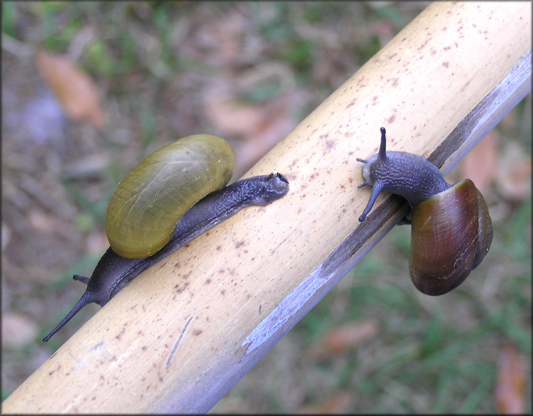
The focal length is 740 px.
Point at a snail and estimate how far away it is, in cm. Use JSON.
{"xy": [170, 210], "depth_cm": 12.1}
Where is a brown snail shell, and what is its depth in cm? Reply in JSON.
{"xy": [449, 238], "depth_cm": 12.5}
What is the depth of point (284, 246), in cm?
11.3
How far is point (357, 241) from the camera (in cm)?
11.7
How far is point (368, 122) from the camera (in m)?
0.118
